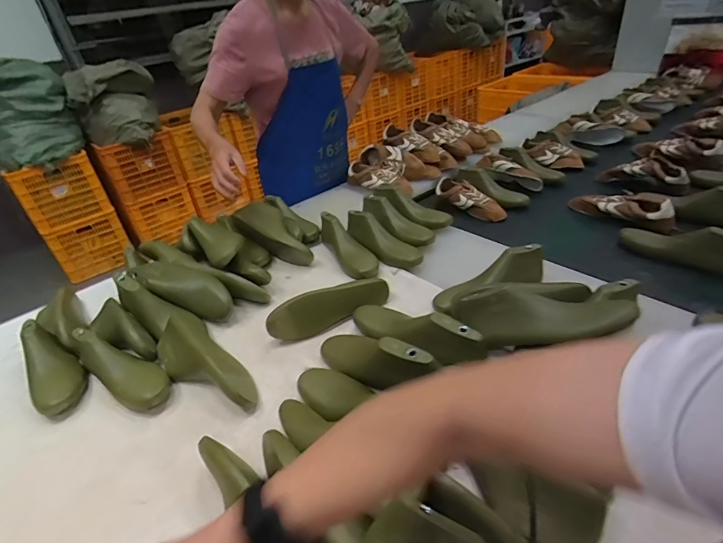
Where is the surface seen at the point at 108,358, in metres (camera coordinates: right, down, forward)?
(-0.439, 0.151, 0.705)

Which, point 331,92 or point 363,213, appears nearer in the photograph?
point 363,213

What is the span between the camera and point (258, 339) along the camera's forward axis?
0.774 meters

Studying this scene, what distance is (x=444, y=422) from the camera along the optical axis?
267 millimetres

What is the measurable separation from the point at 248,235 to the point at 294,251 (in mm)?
146

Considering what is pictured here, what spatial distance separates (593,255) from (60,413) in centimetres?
118.5

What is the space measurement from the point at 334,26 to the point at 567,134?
39.32 inches

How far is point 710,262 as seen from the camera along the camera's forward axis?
864mm

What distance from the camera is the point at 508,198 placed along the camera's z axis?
1.207 metres

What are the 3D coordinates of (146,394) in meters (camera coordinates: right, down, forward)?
(-0.355, 0.203, 0.670)

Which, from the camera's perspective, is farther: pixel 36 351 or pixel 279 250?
pixel 279 250

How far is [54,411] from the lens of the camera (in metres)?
0.674

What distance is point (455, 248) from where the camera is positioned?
990 mm

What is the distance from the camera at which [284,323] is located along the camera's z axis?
74.4 cm

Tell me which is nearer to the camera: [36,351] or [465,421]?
[465,421]

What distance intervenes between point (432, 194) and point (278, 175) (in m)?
0.508

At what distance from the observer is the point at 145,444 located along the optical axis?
2.034ft

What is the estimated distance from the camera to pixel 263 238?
998 millimetres

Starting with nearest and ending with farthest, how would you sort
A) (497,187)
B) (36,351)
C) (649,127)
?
(36,351)
(497,187)
(649,127)

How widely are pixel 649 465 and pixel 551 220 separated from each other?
3.618 feet

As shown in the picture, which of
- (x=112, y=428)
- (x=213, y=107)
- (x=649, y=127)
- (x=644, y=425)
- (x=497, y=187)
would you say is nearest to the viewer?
(x=644, y=425)

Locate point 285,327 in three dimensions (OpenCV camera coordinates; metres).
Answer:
(-0.140, 0.102, 0.746)

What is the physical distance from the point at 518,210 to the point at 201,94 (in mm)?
938
